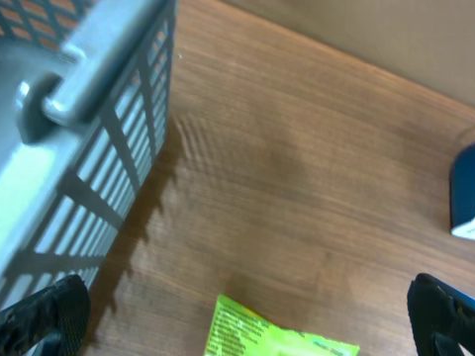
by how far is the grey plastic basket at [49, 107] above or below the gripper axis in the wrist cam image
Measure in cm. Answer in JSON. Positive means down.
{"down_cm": -4.5}
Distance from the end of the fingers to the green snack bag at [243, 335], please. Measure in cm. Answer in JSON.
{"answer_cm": 24.4}
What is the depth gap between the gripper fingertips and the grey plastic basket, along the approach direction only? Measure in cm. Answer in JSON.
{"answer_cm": 4.4}
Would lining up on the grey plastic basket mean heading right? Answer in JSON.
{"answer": false}
